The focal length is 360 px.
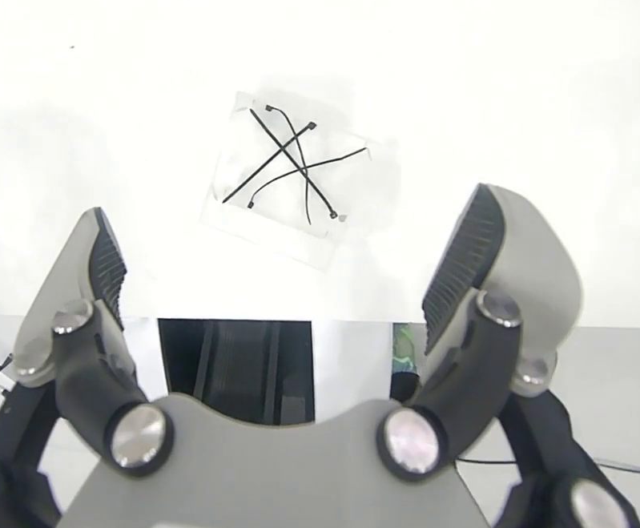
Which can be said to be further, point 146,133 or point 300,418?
point 300,418

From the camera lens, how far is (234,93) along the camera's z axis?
0.226 metres

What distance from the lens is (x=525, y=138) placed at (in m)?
0.236

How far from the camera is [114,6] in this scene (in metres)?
0.199

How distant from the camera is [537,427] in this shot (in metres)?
0.086

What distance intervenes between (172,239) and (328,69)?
18.1cm

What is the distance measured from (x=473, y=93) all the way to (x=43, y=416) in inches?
10.11

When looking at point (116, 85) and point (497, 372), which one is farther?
point (116, 85)

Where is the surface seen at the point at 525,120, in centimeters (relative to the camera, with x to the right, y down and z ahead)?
(13.1, -9.4, 23.1)

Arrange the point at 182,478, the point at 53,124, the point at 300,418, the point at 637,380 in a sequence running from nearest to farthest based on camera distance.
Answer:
the point at 182,478
the point at 53,124
the point at 300,418
the point at 637,380

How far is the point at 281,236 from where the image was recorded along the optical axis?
10.92 inches

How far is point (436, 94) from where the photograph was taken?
224mm

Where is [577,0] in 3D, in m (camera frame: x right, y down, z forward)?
(0.148, -0.153, 0.196)

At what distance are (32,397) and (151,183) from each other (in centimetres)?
21.7

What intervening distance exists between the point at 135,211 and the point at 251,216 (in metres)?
0.098

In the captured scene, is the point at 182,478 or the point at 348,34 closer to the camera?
the point at 182,478

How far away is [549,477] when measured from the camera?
81 mm

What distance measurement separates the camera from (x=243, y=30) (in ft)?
0.675

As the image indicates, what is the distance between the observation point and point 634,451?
1294 mm

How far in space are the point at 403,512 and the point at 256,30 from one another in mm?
243

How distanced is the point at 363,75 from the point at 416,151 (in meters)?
0.063

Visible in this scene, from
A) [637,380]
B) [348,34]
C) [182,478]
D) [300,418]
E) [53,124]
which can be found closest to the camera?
[182,478]

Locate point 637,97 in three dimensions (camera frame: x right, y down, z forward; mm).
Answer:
(190, -103, 222)
